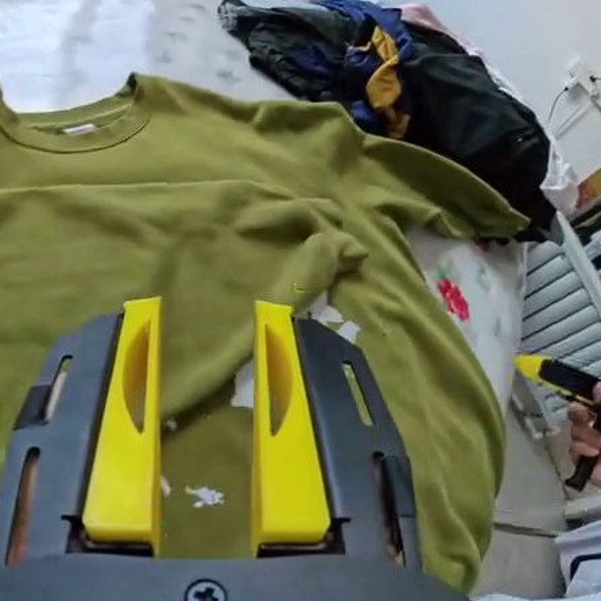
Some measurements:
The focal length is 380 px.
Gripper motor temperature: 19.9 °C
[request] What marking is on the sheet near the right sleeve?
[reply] A red floral-looking print
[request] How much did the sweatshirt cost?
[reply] Can't tell from the photo
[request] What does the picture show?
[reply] A gripper with yellow fingers is over an olive-green sweatshirt spread on a light patterned sheet, with a pile of dark clothes behind it and a hand holding a yellow and black tool at the right.
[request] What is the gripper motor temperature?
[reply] 19.9 °C
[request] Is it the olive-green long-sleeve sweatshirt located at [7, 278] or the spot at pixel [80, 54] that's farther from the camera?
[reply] The farther one is the spot at pixel [80, 54].
